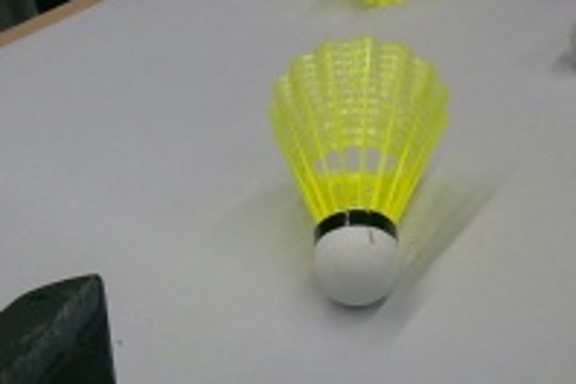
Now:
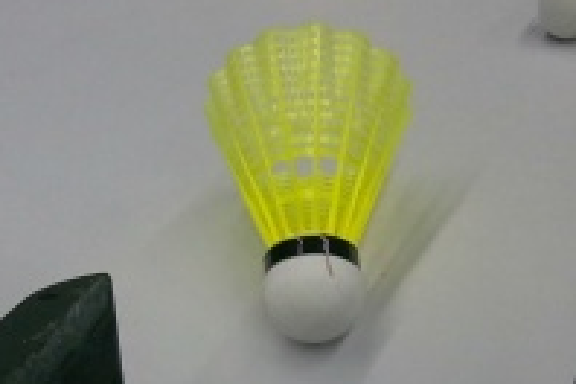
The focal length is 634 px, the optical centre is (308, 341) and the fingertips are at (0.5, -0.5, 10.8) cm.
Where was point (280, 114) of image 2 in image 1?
[334, 111]
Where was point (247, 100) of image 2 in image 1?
[306, 99]
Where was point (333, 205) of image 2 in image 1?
[376, 186]
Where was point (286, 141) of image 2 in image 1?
[338, 132]
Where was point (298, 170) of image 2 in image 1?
[347, 157]
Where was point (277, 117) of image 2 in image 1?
[331, 113]
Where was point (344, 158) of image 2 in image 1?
[388, 148]
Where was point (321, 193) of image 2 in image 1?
[366, 176]
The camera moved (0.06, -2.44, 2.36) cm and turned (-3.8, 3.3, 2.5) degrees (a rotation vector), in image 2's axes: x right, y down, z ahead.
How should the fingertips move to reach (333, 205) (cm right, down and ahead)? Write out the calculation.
In image 1: (376, 186)
Lens distortion: small
With the camera's turn undone = (376, 186) rotated by (3.8, -3.3, -2.5) degrees = (332, 139)
Shift in y = 139 - 205 = -66 px
Pixels from centre = 139 - 341 = -202 px
Depth = (focal length × move down - pixels from centre × move ahead) / shift = (634 × (-2.44) - (-202) × 2.36) / (-66) = (-1546.96 - (-476.72)) / (-66) = -1070.24 / (-66) = 16.2 cm
Right of the camera = (x - centre x) × depth / focal length = (333 - 308) × 16.2 / 634 = 0.6 cm
Down from the camera = (y - centre y) × depth / focal length = (205 - 341) × 16.2 / 634 = -3.5 cm
From the fingertips = (right, down, depth) - fingertips = (0.6, -3.5, 16.2) - (0.5, -0.5, 10.8) = (0.1, -3.0, 5.4) cm
If I closed now, would that point be between the fingertips? no
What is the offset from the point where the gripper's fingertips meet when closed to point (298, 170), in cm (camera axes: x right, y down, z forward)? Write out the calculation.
In image 1: (347, 157)
Lens distortion: small
With the camera's turn undone = (347, 157) rotated by (3.8, -3.3, -2.5) degrees = (302, 110)
Shift in y = 110 - 170 = -60 px
Pixels from centre = 110 - 341 = -231 px
Depth = (focal length × move down - pixels from centre × move ahead) / shift = (634 × (-2.44) - (-231) × 2.36) / (-60) = (-1546.96 - (-545.16)) / (-60) = -1001.8 / (-60) = 16.7 cm
Right of the camera = (x - centre x) × depth / focal length = (298 - 308) × 16.7 / 634 = -0.3 cm
Down from the camera = (y - centre y) × depth / focal length = (170 - 341) × 16.7 / 634 = -4.5 cm
From the fingertips = (right, down, depth) - fingertips = (-0.3, -4.5, 16.7) - (0.5, -0.5, 10.8) = (-0.8, -4.0, 5.9) cm
If I closed now, would that point be between the fingertips? no
